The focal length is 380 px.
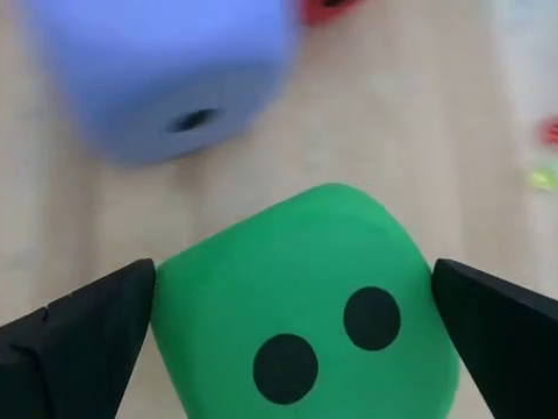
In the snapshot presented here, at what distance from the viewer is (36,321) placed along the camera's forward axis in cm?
6.9

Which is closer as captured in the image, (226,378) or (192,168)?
(226,378)

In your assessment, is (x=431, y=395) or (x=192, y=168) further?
(x=192, y=168)

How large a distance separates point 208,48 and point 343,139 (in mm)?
94

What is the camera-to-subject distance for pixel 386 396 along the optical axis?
4.03 inches

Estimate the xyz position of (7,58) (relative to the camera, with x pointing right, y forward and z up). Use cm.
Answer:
(-10.1, 13.9, 5.6)

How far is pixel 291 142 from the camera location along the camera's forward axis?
6.80 inches

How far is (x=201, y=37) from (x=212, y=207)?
76 millimetres

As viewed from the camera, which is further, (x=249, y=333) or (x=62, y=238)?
(x=62, y=238)

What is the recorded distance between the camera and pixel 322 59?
0.18 metres

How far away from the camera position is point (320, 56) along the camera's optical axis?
179 mm

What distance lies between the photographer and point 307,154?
17.5cm

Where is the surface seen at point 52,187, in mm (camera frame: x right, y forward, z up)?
(-85, 142, 8)

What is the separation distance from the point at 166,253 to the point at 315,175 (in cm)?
7.3

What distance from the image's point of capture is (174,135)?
0.443 ft

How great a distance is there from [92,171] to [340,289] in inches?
4.14

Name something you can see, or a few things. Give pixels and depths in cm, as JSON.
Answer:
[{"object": "green die", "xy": [303, 297], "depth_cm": 9.7}]

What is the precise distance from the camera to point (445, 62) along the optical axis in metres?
0.20
